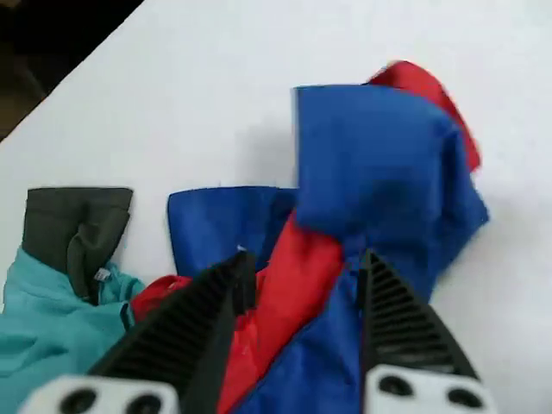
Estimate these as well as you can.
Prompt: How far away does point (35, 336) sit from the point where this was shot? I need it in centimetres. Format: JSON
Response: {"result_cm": 32.0}

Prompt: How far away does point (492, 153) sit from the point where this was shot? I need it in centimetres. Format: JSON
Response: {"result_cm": 28.9}

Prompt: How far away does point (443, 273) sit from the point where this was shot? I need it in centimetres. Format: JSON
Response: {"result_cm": 28.6}

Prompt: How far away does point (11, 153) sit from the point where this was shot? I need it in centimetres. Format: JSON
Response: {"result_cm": 39.3}

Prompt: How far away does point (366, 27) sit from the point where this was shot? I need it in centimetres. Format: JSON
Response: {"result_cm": 32.4}

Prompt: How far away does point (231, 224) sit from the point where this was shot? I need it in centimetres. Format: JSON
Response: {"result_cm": 32.5}

